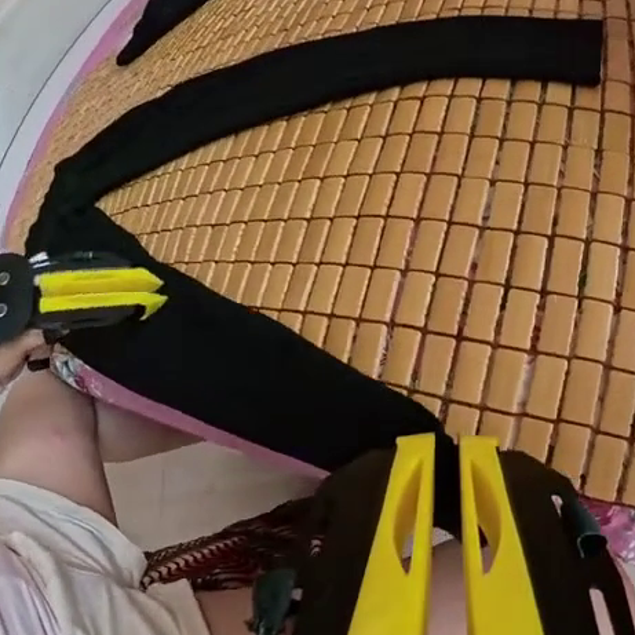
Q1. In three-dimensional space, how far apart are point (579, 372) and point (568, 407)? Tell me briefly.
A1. The real-world distance between point (579, 372) and point (568, 407) is approximately 2.2 cm.

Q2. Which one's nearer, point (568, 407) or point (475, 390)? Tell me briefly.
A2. Of point (568, 407) and point (475, 390), the camera is closer to point (568, 407).

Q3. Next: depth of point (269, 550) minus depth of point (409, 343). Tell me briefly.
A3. The extra depth of point (269, 550) over point (409, 343) is 20.2 cm.

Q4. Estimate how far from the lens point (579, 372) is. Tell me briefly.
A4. Measured from the camera, point (579, 372) is 18.7 cm away.

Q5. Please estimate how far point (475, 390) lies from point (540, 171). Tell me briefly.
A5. Straight-line distance, point (475, 390) to point (540, 171): 16.2 cm.

